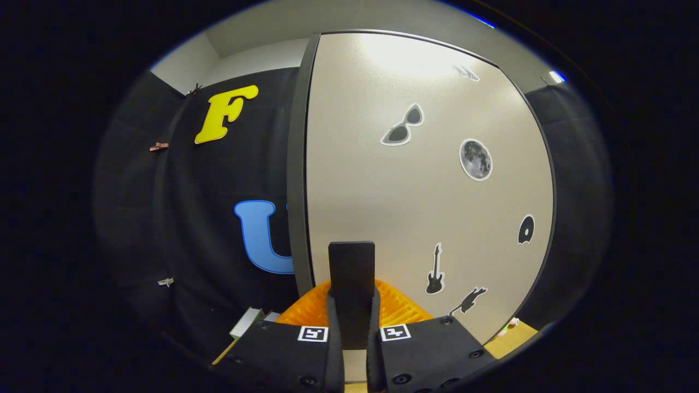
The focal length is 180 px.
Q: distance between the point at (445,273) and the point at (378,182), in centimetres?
12.7 centimetres
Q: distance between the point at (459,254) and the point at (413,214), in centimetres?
7.5 centimetres
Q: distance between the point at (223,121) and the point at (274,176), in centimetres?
42.8 centimetres
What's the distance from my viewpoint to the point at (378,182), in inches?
5.9 inches
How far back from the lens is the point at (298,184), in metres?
0.147 metres
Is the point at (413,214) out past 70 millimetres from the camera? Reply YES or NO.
YES
